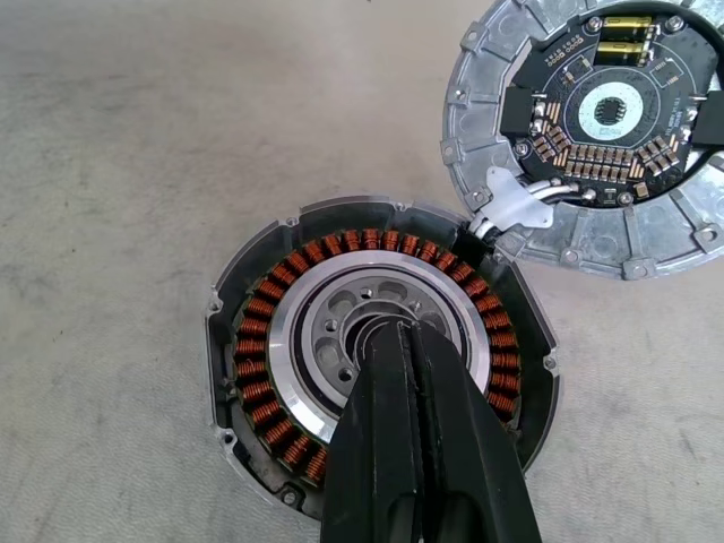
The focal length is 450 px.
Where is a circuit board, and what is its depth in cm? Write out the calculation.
Location: (617, 85)
Endpoints: (515, 76), (691, 129)
Span in pixels = √((691 − 515)² + (129 − 76)²) = 184 px
Real span ≈ 4.3 cm
Depth = focal length × real span ÷ span in pixels = 450 × 4.3 ÷ 184 = 10.5 cm
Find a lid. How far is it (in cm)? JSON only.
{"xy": [582, 144], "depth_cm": 11.5}
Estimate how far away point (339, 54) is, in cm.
21.3
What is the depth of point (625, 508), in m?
0.112
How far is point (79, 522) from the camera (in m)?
0.100
